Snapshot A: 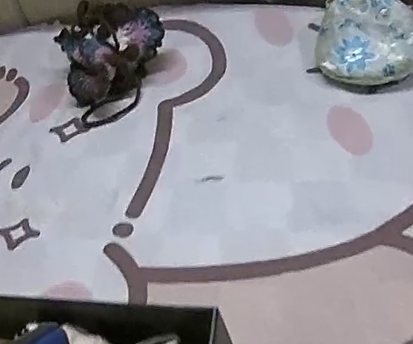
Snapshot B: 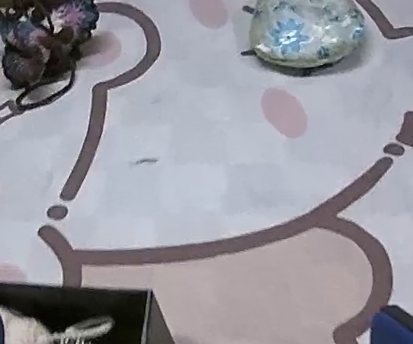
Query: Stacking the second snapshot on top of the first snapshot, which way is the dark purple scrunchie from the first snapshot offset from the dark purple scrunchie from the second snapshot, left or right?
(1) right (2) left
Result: 1
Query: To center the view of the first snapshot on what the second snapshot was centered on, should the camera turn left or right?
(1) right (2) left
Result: 1
